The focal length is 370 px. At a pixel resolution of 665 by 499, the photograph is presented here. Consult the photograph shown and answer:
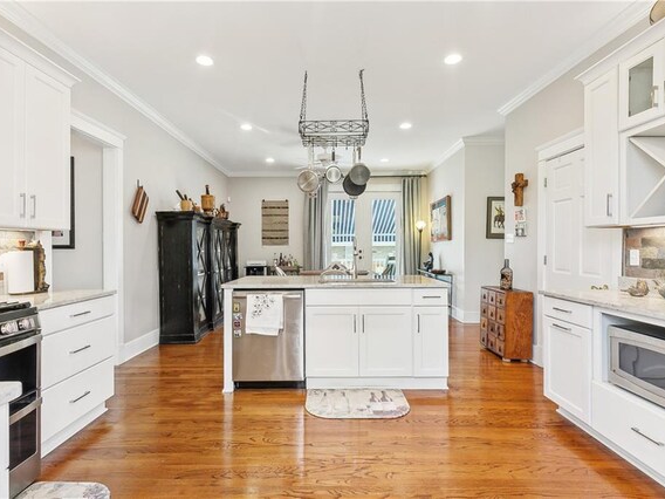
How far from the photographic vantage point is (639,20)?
2.67 m

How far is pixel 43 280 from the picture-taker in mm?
2552

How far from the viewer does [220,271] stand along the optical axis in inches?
236

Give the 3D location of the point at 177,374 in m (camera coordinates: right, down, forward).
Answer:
(-1.50, 1.21, 3.56)

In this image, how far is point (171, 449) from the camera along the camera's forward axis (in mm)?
2242

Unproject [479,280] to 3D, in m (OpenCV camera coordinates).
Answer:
(2.29, 0.48, 5.81)

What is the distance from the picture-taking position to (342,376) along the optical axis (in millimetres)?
3168

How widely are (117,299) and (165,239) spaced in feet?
3.79

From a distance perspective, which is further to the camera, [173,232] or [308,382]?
[173,232]

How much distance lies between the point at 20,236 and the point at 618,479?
13.1ft

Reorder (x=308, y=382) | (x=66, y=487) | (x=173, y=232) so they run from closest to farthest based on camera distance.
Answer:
(x=66, y=487) < (x=308, y=382) < (x=173, y=232)

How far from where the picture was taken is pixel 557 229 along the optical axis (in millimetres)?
3594

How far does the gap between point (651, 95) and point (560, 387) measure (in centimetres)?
194

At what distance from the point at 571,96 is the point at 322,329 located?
3029mm

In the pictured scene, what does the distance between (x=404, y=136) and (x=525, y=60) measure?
2.29 meters

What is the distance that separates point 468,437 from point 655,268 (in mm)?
1710

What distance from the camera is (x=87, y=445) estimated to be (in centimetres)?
227

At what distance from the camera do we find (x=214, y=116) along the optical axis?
4.57m

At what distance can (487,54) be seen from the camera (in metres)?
3.16

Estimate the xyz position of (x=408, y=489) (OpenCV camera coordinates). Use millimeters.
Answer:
(383, 1216, 1888)

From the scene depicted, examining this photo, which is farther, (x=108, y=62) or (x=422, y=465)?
(x=108, y=62)

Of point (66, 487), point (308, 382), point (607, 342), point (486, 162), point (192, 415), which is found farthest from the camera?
point (486, 162)

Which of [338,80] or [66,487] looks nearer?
[66,487]
